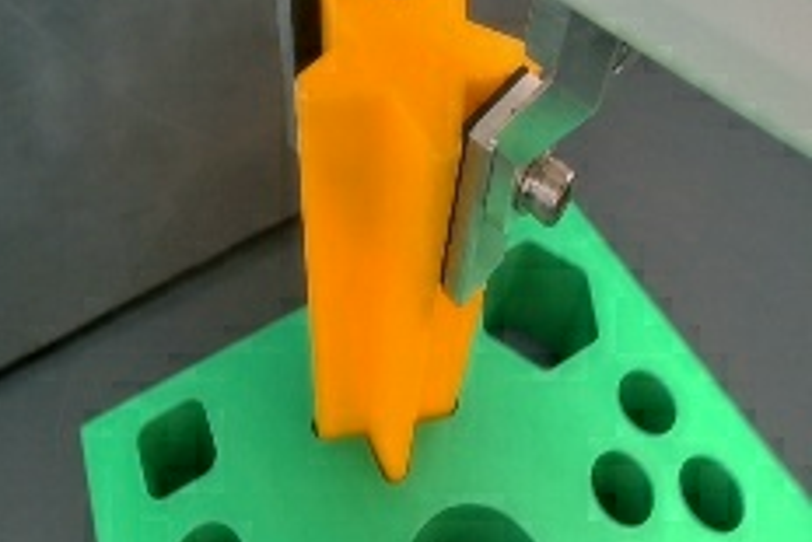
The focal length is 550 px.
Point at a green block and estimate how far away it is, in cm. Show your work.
Pixel: (642, 536)
Endpoints: (89, 477), (789, 477)
Span in pixels = 789 - 89 = 700 px
Physical span ~ 25.5 cm
Distance = focal length * physical span / span in pixels = 550 * 25.5 / 700 = 20.0 cm
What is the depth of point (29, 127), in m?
0.271
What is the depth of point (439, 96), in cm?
11.5
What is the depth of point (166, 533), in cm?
19.2
